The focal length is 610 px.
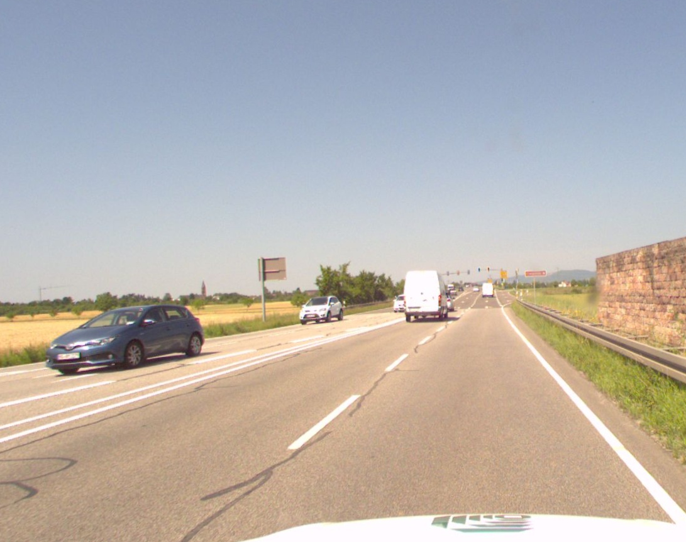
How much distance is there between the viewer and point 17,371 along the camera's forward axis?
61.8 ft

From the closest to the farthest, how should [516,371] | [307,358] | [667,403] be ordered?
1. [667,403]
2. [516,371]
3. [307,358]

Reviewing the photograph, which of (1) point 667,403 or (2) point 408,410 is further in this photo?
(2) point 408,410

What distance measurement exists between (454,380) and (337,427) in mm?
3782

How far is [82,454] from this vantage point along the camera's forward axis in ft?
21.9

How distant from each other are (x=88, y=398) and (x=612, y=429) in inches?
321

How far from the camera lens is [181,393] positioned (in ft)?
34.9

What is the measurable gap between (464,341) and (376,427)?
1165cm

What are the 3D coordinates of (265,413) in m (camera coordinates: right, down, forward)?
(-0.92, 1.83, 8.28)

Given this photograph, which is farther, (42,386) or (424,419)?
(42,386)

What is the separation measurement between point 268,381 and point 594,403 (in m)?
5.93

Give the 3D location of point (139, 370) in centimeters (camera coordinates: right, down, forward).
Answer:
(-432, 221, 1487)

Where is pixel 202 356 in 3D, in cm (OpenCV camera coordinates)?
(-359, 231, 1779)

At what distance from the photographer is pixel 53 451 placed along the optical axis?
6.85m

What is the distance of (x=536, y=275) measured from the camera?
137 feet

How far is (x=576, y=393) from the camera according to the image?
27.2ft

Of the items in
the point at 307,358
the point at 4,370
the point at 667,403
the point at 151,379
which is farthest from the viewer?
the point at 4,370

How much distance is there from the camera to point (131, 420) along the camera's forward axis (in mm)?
8415

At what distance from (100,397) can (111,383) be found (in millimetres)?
1748

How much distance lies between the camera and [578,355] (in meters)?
12.3

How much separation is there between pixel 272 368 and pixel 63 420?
512 centimetres

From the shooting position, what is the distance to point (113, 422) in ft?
27.4
